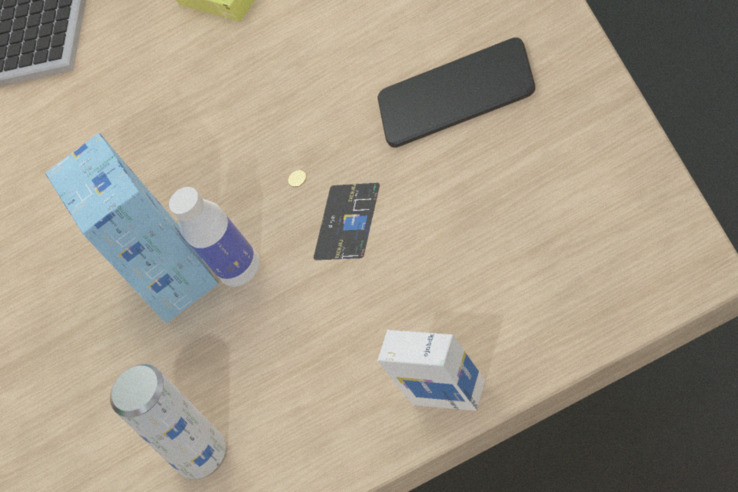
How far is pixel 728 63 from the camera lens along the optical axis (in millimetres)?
2952

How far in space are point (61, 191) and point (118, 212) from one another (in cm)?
7.0

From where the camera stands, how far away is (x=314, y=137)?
6.627ft

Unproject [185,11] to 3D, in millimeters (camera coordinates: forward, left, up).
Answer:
(2194, 201, 257)

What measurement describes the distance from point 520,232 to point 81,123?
0.559 metres

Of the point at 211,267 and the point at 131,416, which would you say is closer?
the point at 131,416

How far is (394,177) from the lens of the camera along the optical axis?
195.0 cm

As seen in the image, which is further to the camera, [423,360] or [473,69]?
[473,69]

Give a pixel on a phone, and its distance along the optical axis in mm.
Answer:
(456, 92), 1967 mm

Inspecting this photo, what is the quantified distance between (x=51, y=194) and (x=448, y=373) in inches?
23.53

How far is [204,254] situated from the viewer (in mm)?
1910

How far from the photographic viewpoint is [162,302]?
1.943 meters

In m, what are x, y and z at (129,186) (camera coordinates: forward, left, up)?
(1.845, 0.221, 0.055)

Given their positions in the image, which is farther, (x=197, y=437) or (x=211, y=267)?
(x=211, y=267)

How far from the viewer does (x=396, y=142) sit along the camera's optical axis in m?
1.963

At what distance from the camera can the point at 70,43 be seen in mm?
2218

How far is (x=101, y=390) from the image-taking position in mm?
1952

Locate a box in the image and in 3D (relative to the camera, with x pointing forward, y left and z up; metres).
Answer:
(131, 227), at (1.861, 0.221, 0.017)

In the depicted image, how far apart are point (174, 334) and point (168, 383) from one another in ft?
0.621
